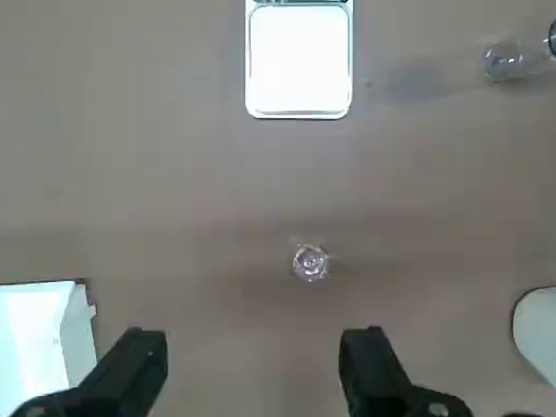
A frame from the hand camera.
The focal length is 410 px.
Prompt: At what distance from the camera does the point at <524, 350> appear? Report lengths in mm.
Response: About 624 mm

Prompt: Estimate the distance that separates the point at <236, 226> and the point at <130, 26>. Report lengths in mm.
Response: About 328 mm

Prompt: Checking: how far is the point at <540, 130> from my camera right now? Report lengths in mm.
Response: About 604 mm

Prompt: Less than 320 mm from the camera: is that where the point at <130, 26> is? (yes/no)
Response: No

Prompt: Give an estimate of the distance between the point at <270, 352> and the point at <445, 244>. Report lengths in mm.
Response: About 330 mm

